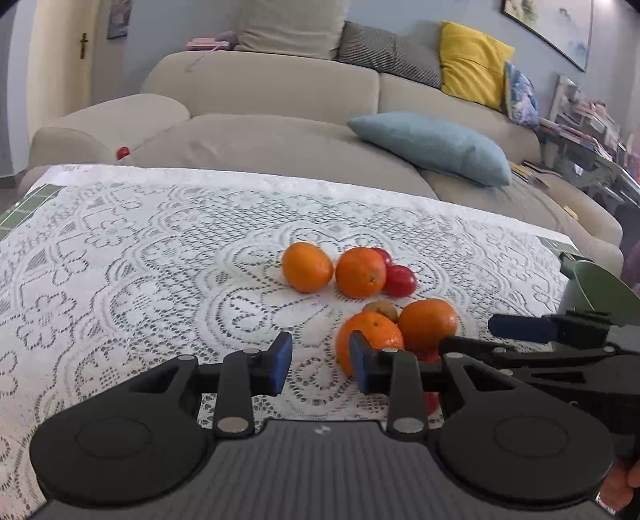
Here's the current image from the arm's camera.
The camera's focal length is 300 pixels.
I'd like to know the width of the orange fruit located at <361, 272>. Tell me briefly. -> Roughly 0.043 m.
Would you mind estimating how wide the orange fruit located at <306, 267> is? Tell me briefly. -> 0.043 m, roughly.
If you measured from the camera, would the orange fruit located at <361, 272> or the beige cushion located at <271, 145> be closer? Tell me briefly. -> Pretty sure it's the orange fruit.
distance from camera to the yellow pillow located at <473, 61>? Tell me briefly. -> Roughly 1.021 m.
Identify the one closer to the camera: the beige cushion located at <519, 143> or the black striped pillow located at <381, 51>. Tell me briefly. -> The black striped pillow is closest.
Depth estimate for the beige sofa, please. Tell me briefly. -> Somewhere near 1.035 m.
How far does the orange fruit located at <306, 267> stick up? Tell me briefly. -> Its top is 0.037 m up.
